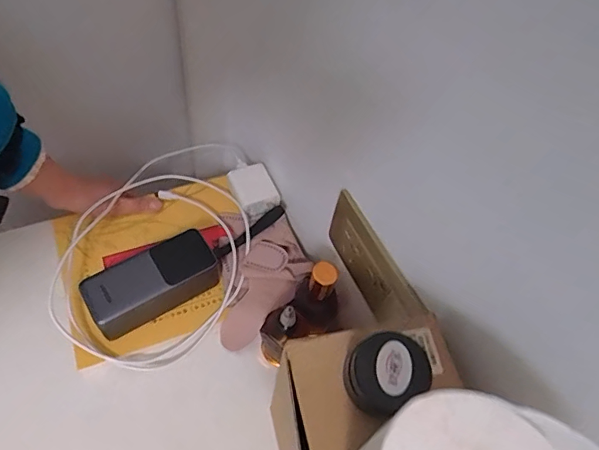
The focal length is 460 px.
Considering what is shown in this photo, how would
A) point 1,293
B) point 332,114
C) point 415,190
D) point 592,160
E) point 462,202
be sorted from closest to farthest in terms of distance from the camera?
point 592,160 → point 462,202 → point 415,190 → point 332,114 → point 1,293

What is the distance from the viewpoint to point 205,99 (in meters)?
0.595

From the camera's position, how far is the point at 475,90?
0.213 m

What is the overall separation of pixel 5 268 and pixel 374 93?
16.83 inches

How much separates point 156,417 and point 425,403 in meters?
0.329

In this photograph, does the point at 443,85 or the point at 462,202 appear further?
the point at 462,202

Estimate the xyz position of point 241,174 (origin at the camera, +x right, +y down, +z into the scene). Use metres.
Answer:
(-0.071, -0.062, 0.563)

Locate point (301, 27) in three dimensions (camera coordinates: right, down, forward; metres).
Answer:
(0.001, -0.161, 0.381)

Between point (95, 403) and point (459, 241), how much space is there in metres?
0.361

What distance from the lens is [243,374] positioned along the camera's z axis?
47.0 centimetres

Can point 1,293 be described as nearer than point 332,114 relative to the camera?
No

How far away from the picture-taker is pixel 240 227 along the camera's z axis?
542 millimetres

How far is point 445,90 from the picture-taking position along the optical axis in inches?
9.37

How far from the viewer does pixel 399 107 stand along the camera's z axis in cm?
30.9

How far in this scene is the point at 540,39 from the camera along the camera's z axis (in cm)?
12.8

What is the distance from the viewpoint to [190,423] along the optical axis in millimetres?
442

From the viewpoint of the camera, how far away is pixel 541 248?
11.92 inches

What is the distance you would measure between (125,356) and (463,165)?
364mm

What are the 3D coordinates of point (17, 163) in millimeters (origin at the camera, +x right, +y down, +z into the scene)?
(-272, -59, 434)

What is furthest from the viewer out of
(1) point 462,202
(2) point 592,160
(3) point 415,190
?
(3) point 415,190

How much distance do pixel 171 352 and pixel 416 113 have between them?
1.109 ft

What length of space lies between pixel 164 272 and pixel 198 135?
0.864 feet

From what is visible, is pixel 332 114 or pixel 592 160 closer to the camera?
pixel 592 160
